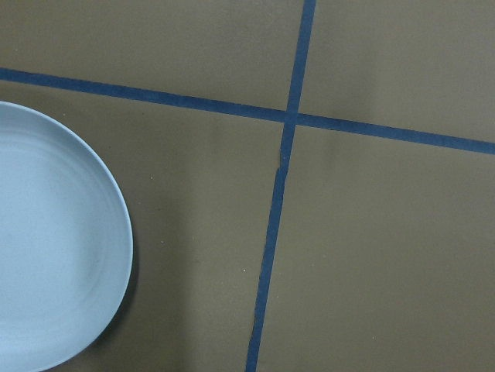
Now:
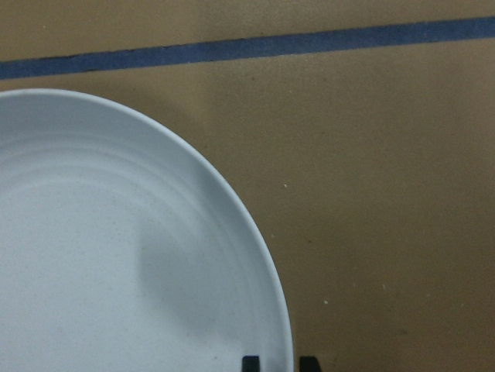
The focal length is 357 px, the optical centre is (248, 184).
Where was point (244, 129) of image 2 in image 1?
[133, 141]
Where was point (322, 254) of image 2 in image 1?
[165, 217]
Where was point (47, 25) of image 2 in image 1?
[18, 50]
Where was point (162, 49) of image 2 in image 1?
[91, 83]
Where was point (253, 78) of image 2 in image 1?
[143, 114]
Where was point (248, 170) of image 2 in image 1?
[132, 165]
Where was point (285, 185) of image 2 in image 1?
[151, 177]
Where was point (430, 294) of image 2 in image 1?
[215, 245]
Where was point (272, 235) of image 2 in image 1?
[139, 203]
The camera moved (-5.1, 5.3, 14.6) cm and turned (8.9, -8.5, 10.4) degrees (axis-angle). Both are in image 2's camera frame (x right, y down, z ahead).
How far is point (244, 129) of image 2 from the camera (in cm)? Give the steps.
Same point in image 1: (133, 141)
Lens distortion: small
Without the rotation = (133, 141) rotated by (-8.9, 8.5, -10.4) degrees = (189, 213)
Disparity in y = 213 - 129 = 84 px
Pixels from centre = 213 - 184 = 29 px
Depth = (focal length * move down - pixels from centre * move ahead) / disparity = (357 * 5.3 - 29 * 14.6) / 84 = (1892.1 - 423.4) / 84 = 1468.7 / 84 = 17.5 cm
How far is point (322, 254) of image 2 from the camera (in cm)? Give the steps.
Same point in image 1: (165, 217)
Lens distortion: small
Without the rotation = (165, 217) rotated by (-8.9, 8.5, -10.4) degrees = (230, 283)
Disparity in x = 230 - 322 = -92 px
Pixels from centre = 230 - 248 = -18 px
Depth = (focal length * move right - pixels from centre * move ahead) / disparity = (357 * (-5.1) - (-18) * 14.6) / (-92) = (-1820.7 - (-262.8)) / (-92) = -1557.9 / (-92) = 16.9 cm
